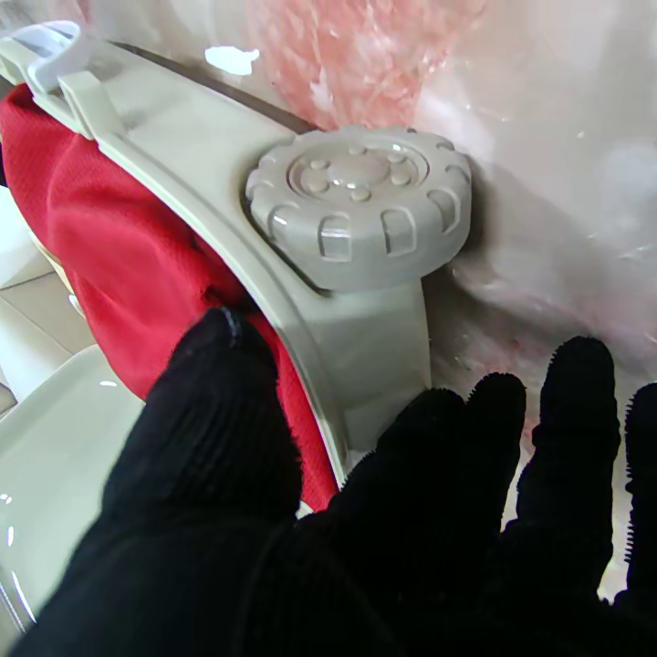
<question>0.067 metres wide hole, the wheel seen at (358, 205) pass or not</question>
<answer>yep</answer>
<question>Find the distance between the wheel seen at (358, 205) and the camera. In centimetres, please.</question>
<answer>11.0</answer>
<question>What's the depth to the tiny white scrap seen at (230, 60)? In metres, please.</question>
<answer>0.191</answer>
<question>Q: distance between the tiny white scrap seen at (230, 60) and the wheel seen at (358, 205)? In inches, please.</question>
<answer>4.8</answer>
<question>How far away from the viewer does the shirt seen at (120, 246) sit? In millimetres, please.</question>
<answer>158</answer>
